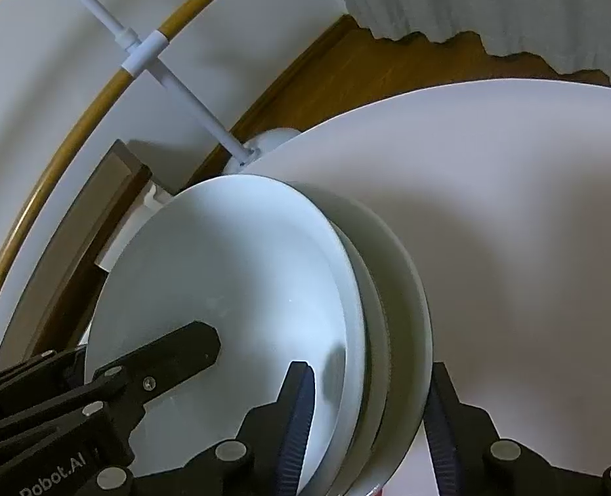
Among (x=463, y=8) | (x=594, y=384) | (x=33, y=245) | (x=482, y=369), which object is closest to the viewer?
(x=594, y=384)

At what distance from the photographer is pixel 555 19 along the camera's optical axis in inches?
31.47

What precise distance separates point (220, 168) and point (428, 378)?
4.829ft

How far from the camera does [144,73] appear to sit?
1.188 m

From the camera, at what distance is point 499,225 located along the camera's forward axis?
0.594 ft

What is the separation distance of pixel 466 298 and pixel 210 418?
0.412 feet

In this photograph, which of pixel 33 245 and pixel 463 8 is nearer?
pixel 463 8

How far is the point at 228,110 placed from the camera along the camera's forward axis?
147.9 centimetres

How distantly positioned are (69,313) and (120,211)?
1.154 feet

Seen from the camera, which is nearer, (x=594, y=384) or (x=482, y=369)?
(x=594, y=384)

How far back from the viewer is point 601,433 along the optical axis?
0.389 ft

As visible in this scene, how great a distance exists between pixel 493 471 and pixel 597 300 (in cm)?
12.1

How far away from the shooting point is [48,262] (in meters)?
1.157

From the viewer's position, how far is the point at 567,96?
185mm

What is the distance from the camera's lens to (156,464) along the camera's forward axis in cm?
13.3

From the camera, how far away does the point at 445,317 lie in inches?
6.99

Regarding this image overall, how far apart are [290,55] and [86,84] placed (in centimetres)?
80.0

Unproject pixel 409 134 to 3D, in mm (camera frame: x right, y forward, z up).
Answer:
(61, 233, 69)

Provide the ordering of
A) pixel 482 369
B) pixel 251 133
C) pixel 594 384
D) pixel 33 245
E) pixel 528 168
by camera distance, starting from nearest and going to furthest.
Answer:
pixel 594 384 → pixel 482 369 → pixel 528 168 → pixel 33 245 → pixel 251 133

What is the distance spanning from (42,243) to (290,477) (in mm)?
1475

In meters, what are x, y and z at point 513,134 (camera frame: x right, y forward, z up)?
(0.112, 0.195, 0.064)

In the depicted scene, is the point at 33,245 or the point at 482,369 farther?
the point at 33,245

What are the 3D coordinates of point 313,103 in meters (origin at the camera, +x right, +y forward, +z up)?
(0.018, 1.422, 0.528)
